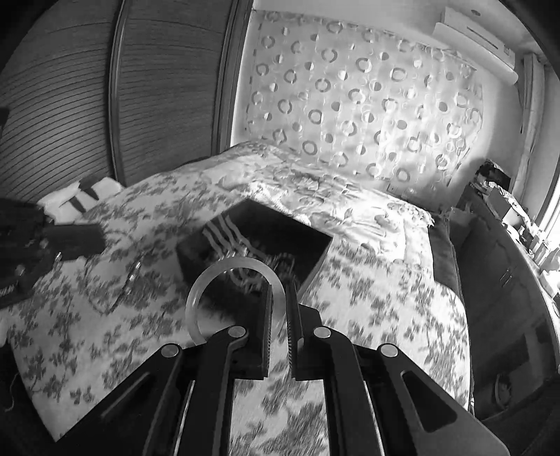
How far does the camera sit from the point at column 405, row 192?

1.761 meters.

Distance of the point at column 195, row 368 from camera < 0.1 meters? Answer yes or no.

Yes.

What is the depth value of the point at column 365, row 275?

The depth is 0.289 meters.

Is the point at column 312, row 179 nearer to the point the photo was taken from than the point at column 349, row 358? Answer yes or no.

No.

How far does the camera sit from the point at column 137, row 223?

About 0.296 meters from the camera.

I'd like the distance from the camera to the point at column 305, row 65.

Around 1.517 meters.

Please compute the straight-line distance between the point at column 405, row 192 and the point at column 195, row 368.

Just about 2.149 meters.

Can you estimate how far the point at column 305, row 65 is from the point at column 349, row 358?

Somewhere around 2.187 meters.

